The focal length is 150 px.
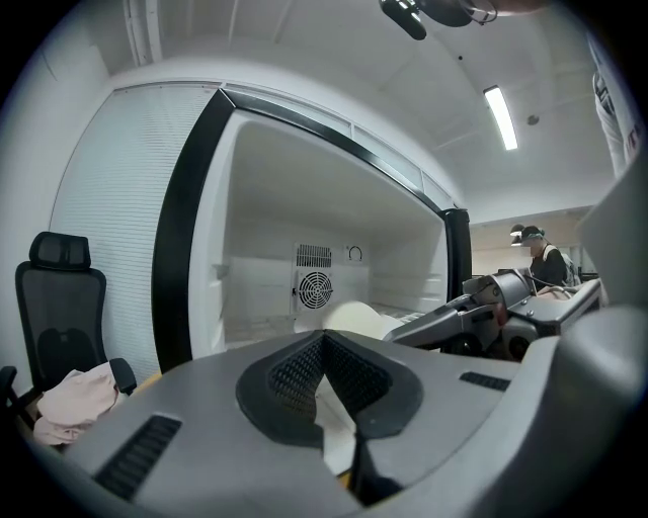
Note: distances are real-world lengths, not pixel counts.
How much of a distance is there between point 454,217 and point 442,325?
26.2cm

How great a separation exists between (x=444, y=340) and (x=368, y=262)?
1.050 ft

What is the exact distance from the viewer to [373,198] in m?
0.188

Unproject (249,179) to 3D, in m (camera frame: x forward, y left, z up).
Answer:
(0.138, 0.075, 0.080)

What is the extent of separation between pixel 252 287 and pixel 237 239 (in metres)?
0.090

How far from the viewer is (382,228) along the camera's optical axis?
0.991 ft

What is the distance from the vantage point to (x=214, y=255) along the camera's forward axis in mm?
81

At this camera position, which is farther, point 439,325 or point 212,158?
point 439,325

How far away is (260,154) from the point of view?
107 millimetres

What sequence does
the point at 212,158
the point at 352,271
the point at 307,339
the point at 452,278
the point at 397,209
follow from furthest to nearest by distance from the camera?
1. the point at 352,271
2. the point at 452,278
3. the point at 397,209
4. the point at 307,339
5. the point at 212,158

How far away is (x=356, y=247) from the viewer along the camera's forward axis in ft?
1.295

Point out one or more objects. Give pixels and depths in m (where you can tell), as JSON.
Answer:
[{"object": "person", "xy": [543, 258]}, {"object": "fan grille", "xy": [315, 289], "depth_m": 0.314}]

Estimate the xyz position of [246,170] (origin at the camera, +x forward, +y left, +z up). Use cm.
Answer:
(12.2, 7.1, 8.1)

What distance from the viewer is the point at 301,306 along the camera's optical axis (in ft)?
0.982

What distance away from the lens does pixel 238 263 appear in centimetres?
24.6

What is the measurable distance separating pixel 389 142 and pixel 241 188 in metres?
1.806

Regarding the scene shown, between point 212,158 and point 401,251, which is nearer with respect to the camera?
point 212,158

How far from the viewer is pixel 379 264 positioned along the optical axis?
38.8cm
